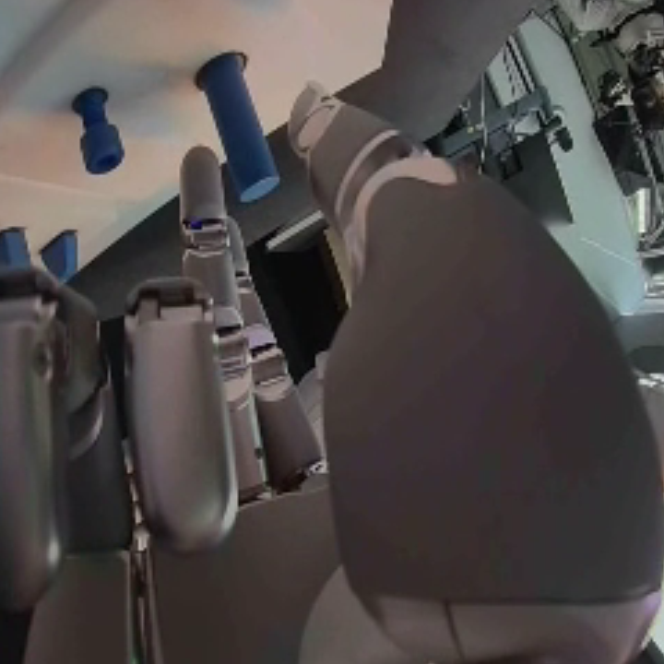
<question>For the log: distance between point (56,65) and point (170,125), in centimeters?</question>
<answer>6.9 cm</answer>
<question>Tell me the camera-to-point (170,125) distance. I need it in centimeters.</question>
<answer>14.2 cm</answer>
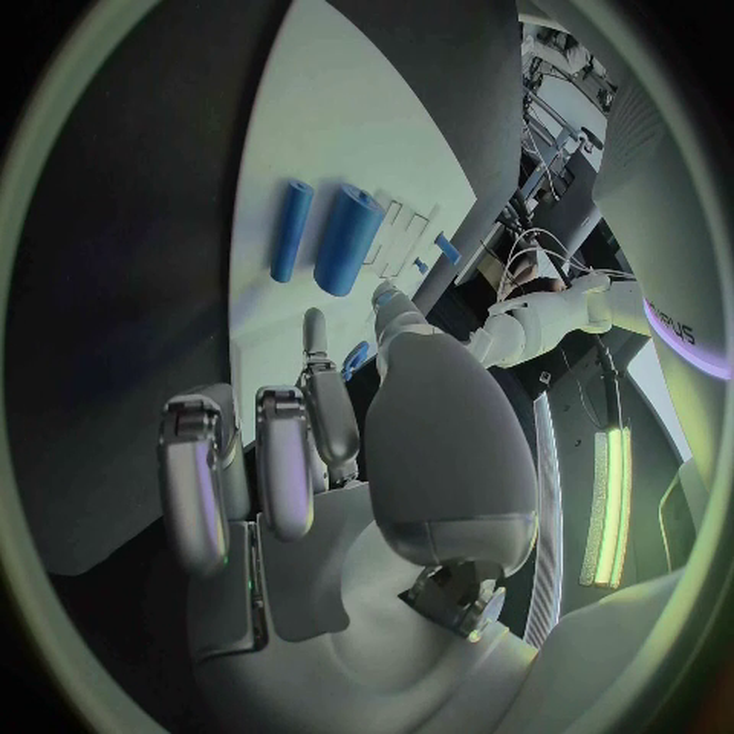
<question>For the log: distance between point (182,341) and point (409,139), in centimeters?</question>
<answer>19.9 cm</answer>
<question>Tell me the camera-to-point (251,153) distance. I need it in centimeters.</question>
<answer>6.6 cm</answer>
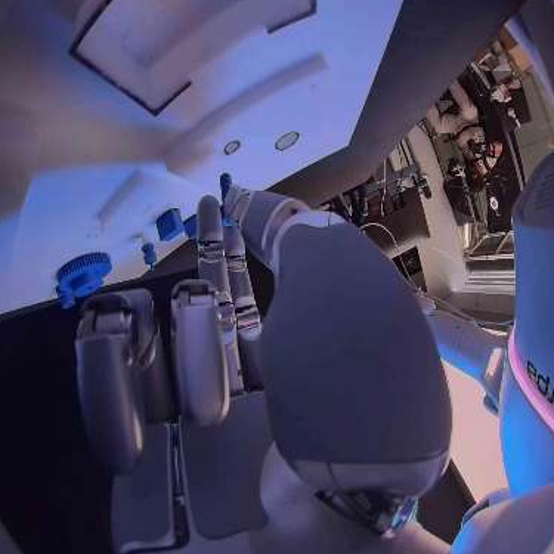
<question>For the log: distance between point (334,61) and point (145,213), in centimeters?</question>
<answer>16.6 cm</answer>
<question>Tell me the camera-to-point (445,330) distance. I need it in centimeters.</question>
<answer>35.6 cm</answer>
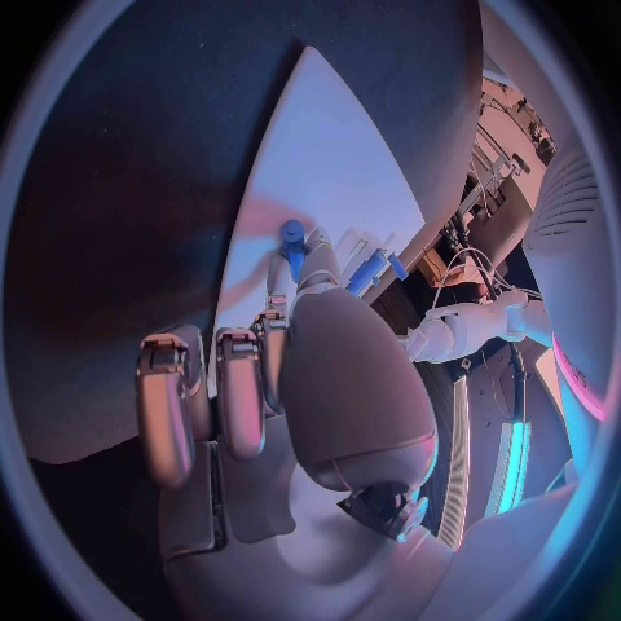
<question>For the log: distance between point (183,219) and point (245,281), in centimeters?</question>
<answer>5.9 cm</answer>
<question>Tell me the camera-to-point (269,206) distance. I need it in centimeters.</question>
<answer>8.9 cm</answer>
